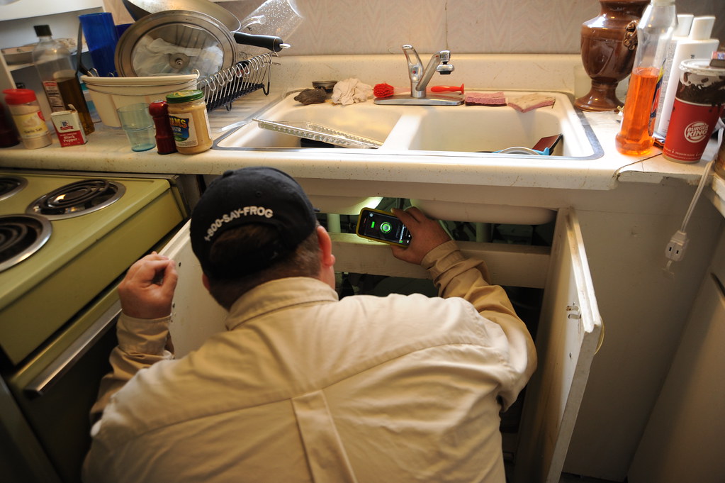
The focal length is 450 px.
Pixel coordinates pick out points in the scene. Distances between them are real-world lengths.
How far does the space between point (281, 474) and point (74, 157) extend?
2.98ft

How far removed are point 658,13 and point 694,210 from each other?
382 mm

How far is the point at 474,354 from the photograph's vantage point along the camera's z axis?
595 millimetres

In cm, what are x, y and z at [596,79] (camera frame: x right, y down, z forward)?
(60, -41, 115)

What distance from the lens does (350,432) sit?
51 centimetres

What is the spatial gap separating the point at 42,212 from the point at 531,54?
1371 mm

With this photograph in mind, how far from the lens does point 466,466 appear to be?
56 cm

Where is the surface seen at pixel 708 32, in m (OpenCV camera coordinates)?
(0.63, -0.38, 0.82)

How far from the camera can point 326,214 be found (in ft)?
4.45

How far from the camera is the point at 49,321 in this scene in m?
0.72

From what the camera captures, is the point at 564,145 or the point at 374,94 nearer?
the point at 564,145

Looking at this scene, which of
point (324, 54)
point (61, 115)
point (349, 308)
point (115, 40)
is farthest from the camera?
point (324, 54)

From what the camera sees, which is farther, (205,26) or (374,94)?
(374,94)

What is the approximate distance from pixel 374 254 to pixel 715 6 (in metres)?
1.12

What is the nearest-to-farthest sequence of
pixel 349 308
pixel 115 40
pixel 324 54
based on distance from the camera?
pixel 349 308, pixel 115 40, pixel 324 54

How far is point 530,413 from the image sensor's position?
1.04 meters

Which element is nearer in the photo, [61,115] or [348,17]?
[61,115]

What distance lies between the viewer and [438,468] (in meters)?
0.53

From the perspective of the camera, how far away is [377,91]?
4.48 ft

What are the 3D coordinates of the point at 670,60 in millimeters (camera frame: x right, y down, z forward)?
(605, -355, 883)

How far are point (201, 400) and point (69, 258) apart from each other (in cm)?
41

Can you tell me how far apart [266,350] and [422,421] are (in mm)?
203

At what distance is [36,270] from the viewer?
2.26 feet
